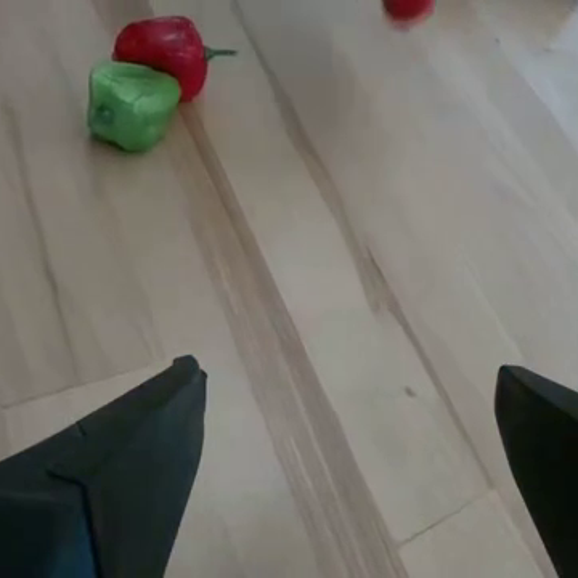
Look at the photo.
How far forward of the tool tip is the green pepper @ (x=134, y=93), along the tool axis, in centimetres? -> I'd say 10.0 cm.
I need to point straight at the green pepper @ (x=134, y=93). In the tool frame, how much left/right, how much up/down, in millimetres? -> The gripper should go 73 mm to the left and 57 mm up.
